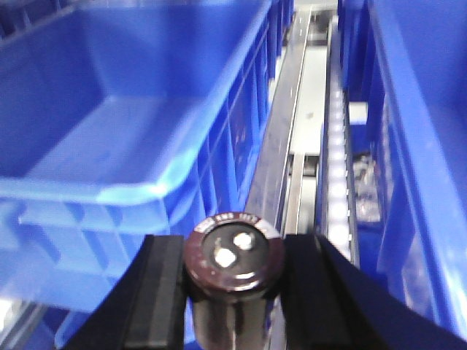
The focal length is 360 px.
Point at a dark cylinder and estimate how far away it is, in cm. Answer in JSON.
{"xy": [234, 249], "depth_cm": 9.7}
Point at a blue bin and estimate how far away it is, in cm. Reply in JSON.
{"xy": [135, 109], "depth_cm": 62.3}
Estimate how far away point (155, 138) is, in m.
0.552
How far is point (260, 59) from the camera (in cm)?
45.5
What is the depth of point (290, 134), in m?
0.543
